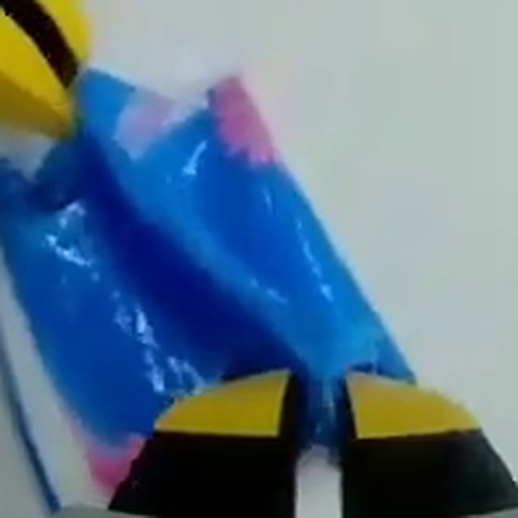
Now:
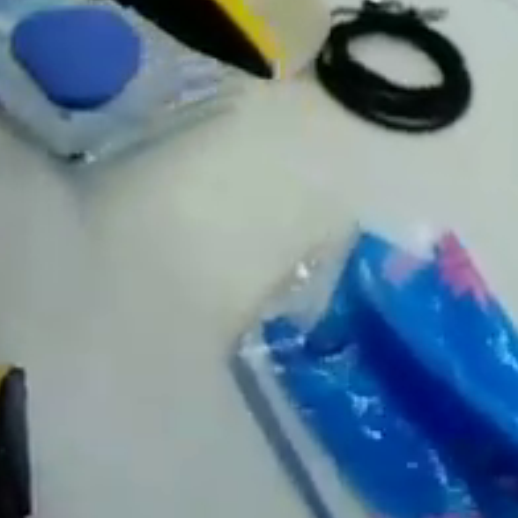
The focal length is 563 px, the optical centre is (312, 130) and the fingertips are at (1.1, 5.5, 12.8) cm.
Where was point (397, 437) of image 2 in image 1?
[117, 318]
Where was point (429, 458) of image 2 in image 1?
[143, 348]
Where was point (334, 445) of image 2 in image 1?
[36, 316]
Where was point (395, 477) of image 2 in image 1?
[106, 368]
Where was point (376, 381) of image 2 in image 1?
[107, 246]
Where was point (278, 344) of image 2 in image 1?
out of view
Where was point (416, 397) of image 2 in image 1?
[156, 269]
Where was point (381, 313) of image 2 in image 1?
[112, 166]
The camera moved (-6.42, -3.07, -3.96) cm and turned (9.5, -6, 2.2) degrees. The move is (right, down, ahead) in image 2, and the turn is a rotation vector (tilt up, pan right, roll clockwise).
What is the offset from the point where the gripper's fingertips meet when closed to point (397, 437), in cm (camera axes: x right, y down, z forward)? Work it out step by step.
In image 1: (117, 318)
Lens distortion: too large to triangulate
Depth by eye ≈ 17.2 cm
Right of the camera ≈ 2.9 cm
Down from the camera ≈ 10.6 cm
Offset = (right, down, depth) − fingertips = (2.9, 10.6, 17.2) − (1.1, 5.5, 12.8) = (1.8, 5.1, 4.4) cm
Would the fingertips close on that exact spot? no
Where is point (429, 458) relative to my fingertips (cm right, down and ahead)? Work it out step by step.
In image 1: (143, 348)
Lens distortion: too large to triangulate
Depth by eye ≈ 16.6 cm
Right of the camera ≈ 4.0 cm
Down from the camera ≈ 11.2 cm
Offset = (right, down, depth) − fingertips = (4.0, 11.2, 16.6) − (1.1, 5.5, 12.8) = (2.9, 5.7, 3.8) cm
Would the fingertips close on that exact spot? no
